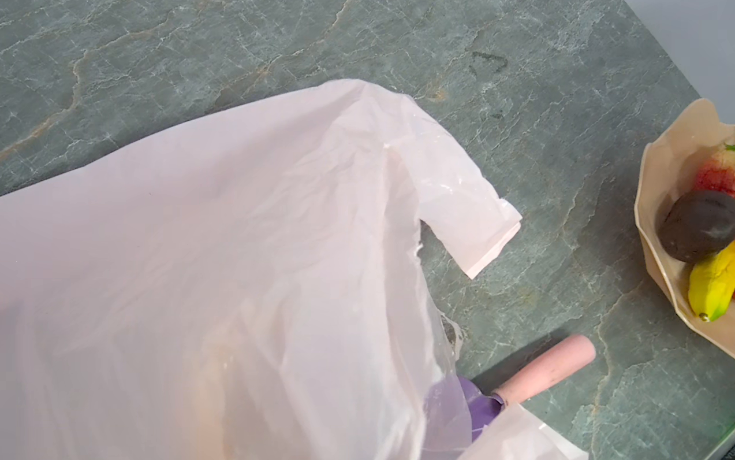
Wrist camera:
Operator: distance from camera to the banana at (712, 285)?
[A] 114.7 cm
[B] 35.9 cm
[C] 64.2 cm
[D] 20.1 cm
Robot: B
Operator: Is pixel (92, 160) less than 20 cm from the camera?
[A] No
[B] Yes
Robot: A
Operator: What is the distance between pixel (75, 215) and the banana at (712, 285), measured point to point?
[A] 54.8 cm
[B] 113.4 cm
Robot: A
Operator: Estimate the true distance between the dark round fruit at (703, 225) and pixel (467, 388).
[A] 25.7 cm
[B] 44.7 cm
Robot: A
